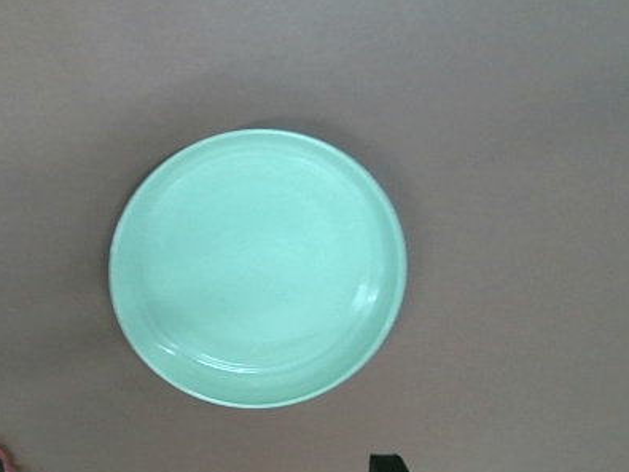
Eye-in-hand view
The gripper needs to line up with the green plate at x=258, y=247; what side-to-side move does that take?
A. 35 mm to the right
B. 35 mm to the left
A
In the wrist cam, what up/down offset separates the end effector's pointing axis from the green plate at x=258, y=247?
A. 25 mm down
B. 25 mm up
B
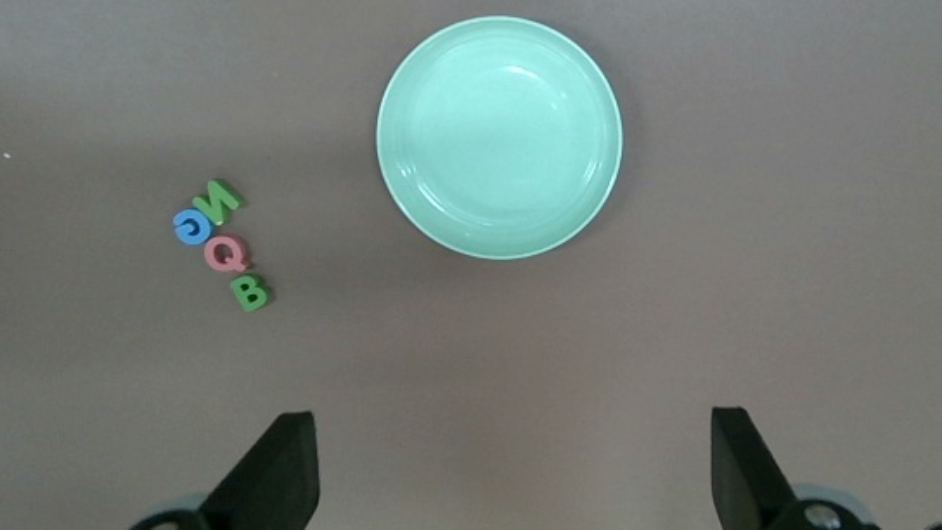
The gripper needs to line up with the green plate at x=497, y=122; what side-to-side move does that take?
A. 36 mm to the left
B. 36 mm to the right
A
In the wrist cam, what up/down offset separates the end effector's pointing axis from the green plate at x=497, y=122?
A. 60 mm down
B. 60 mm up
B
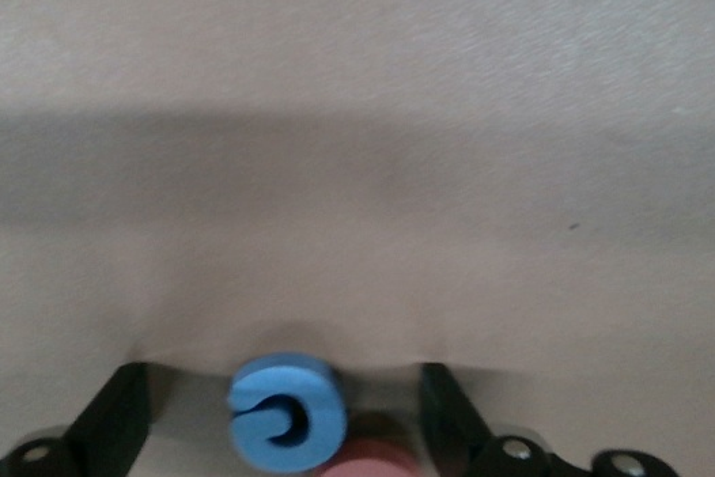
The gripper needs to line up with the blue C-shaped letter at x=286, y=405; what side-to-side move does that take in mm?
2 mm to the right.
